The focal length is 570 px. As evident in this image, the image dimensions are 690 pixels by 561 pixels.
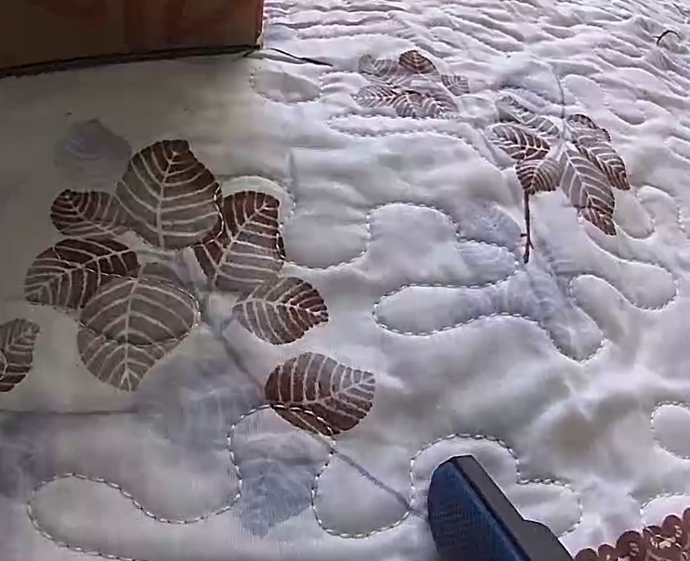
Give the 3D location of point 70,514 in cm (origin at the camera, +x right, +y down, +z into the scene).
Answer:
(-4.9, 4.4, 9.2)

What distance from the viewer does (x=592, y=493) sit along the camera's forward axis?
114 mm

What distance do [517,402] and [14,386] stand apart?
0.111 m

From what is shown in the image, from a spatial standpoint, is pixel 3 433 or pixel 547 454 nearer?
pixel 3 433

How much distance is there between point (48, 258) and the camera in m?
0.123

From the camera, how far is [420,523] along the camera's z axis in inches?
4.15

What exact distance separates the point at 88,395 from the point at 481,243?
10.5cm

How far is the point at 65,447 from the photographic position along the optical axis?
0.099 m

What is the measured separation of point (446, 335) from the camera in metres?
0.133

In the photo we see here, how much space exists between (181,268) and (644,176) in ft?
0.552

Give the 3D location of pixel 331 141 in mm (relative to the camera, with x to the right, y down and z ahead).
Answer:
(-3, -40, 164)

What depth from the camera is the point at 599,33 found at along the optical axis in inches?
10.31

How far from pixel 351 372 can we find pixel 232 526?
0.136ft

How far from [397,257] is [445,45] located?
0.117m

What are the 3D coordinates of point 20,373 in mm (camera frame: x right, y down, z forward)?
(-68, 20, 106)

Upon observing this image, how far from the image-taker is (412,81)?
0.634ft

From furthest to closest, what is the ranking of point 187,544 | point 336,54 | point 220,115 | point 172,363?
point 336,54 > point 220,115 > point 172,363 > point 187,544

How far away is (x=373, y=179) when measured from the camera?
15.8 cm

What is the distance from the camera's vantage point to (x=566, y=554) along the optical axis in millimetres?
81

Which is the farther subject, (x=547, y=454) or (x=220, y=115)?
(x=220, y=115)

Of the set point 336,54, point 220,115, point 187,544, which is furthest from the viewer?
point 336,54

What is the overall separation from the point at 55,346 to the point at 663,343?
15.9cm

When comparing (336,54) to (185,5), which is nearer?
(185,5)
